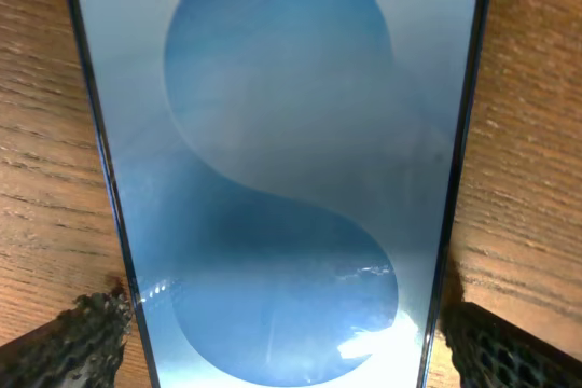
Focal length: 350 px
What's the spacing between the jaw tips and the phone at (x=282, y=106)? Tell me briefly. From the end effector fingertips to the phone at (x=282, y=106) it is 5.7 centimetres.
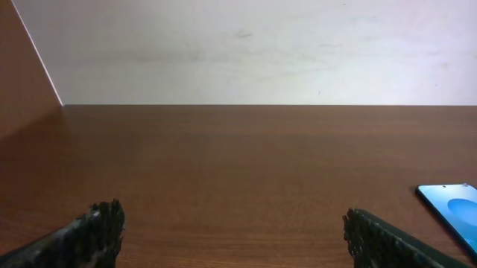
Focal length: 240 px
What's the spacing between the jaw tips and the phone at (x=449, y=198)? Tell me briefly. From the end effector fingertips to the phone at (x=449, y=198) it is 36.3 centimetres.
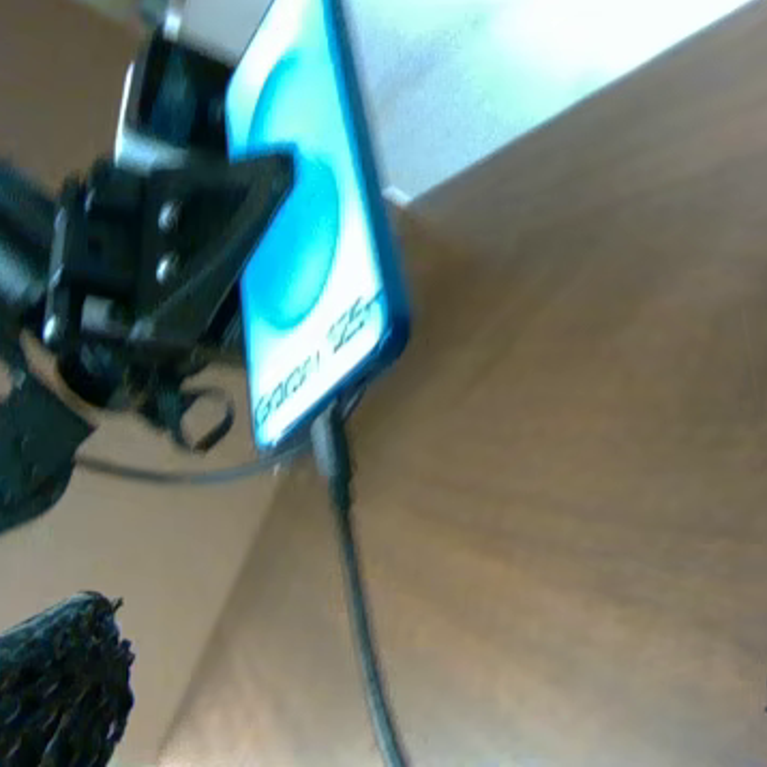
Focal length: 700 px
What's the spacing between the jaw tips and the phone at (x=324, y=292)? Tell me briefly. From the end effector fingertips to the phone at (x=324, y=292) it is 11.6 centimetres.
